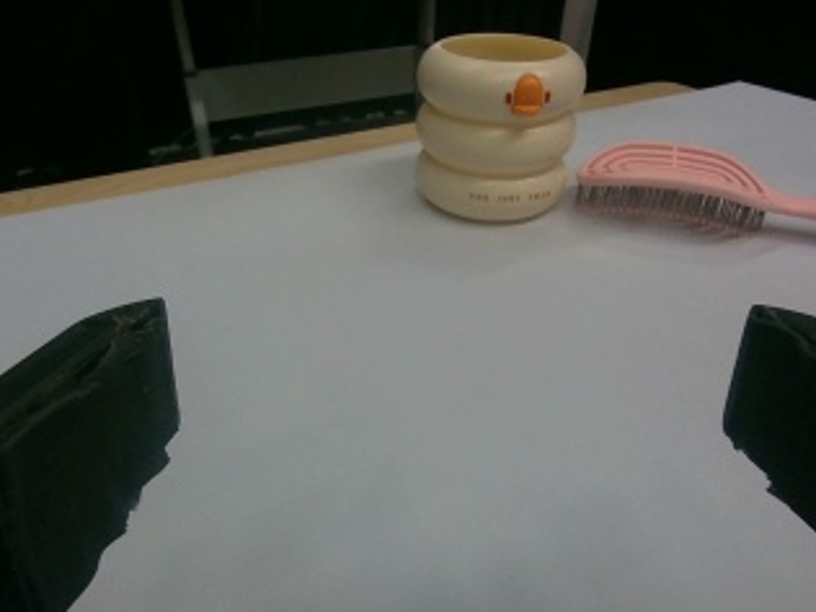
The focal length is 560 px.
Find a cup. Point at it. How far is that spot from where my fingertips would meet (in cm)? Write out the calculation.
Where the fingertips would meet: pixel (445, 340), depth ≈ 11.4 cm
Cup: pixel (502, 81), depth ≈ 31.1 cm
Forward = object depth - fingertip depth = 31.1 - 11.4 = 19.7 cm
Right of the fingertips ≈ 4.8 cm
Down from the fingertips ≈ -13.1 cm
Total distance = √(forward² + right² + down²) = √(19.7² + 4.8² + (-13.1)²) = 24.1 cm
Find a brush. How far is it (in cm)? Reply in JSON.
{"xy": [680, 182], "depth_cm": 34.6}
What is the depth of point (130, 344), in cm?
7.5
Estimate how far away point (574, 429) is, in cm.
22.6
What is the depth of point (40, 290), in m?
0.304
